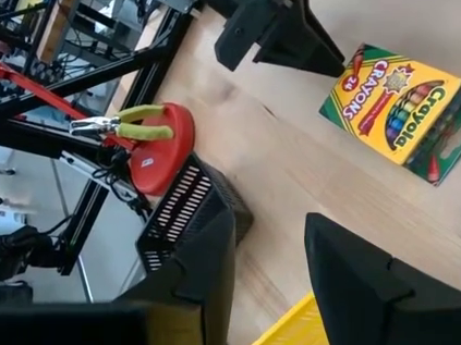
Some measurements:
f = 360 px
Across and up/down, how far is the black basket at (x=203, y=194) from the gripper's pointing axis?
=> Left by 6.0 cm and down by 13.0 cm
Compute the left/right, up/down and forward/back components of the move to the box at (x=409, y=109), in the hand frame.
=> Right by 11.3 cm, up by 0.5 cm and forward by 16.4 cm
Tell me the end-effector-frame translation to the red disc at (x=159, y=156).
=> Left by 13.3 cm, down by 11.1 cm and forward by 40.2 cm
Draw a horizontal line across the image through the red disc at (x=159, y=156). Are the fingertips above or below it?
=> Below
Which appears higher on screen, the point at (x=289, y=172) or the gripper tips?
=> The point at (x=289, y=172)
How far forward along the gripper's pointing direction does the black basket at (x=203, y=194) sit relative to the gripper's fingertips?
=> About 31.1 cm
